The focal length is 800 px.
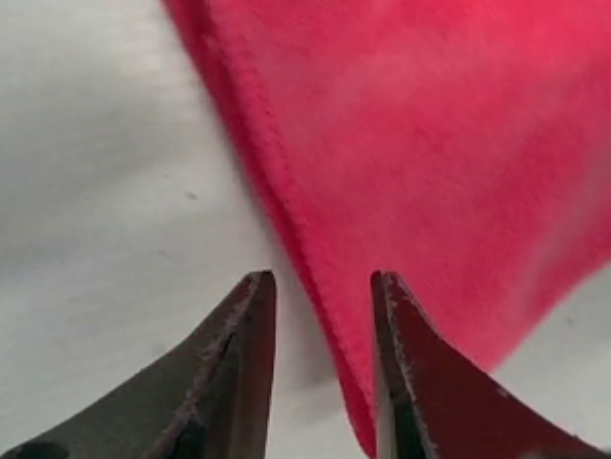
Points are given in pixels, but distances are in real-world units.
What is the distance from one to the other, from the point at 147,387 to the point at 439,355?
0.04 metres

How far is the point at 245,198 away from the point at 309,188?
0.02 metres

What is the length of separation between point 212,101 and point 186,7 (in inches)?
0.94

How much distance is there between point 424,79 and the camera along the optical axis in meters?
0.20

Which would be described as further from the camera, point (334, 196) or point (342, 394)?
point (342, 394)

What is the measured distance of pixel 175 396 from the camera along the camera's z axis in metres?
0.09

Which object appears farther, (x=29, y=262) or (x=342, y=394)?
(x=342, y=394)

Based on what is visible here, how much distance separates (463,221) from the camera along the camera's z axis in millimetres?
227

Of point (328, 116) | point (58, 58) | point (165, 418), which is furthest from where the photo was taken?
point (328, 116)

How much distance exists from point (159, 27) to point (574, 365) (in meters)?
0.20

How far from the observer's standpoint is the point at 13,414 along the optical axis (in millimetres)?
196

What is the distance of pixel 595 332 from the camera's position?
11.59 inches

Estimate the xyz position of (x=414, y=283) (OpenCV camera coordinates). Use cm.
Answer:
(3.1, 1.5, 22.5)

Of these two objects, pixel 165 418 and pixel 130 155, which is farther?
pixel 130 155

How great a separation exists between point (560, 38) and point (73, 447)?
18.4cm

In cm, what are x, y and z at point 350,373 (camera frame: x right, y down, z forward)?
(1.3, 3.9, 22.4)

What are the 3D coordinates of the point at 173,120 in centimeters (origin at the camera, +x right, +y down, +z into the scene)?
(-3.0, -2.5, 18.6)

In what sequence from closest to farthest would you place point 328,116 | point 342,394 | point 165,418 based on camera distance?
point 165,418
point 328,116
point 342,394

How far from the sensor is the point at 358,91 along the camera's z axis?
19.5cm

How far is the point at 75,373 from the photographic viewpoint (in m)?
0.20

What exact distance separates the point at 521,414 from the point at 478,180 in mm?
146

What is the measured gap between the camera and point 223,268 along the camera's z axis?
0.681ft

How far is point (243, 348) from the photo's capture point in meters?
0.11
